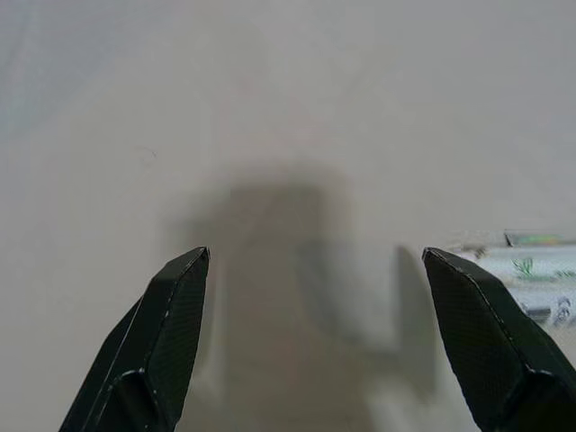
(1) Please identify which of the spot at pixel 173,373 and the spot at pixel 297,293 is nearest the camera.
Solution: the spot at pixel 173,373
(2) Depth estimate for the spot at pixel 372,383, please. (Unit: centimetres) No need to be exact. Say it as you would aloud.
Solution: twelve centimetres
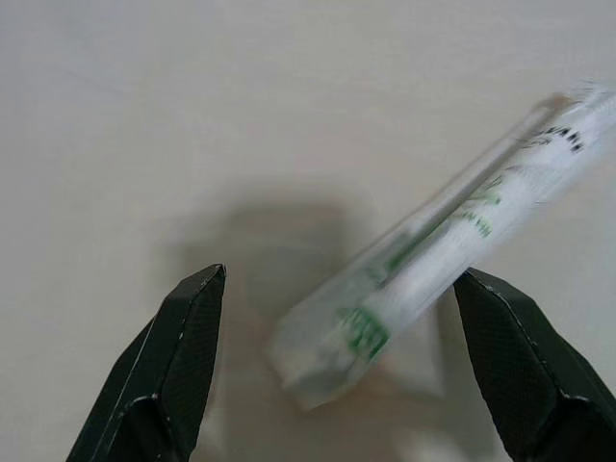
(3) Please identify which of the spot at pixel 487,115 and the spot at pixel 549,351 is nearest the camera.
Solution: the spot at pixel 549,351
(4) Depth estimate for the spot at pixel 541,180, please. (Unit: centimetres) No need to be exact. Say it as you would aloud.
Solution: eleven centimetres
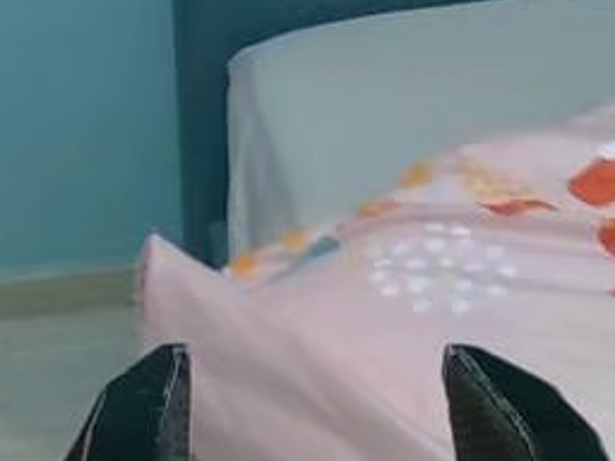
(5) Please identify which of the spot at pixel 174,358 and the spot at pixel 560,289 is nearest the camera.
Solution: the spot at pixel 174,358
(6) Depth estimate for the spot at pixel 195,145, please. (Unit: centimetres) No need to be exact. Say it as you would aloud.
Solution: ninety-five centimetres
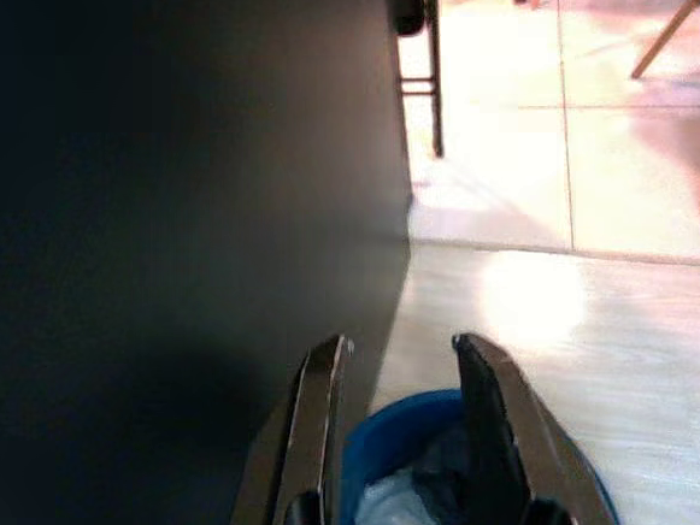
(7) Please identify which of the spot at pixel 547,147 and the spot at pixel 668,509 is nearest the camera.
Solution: the spot at pixel 668,509
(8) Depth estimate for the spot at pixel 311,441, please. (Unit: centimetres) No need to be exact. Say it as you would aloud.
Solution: eight centimetres
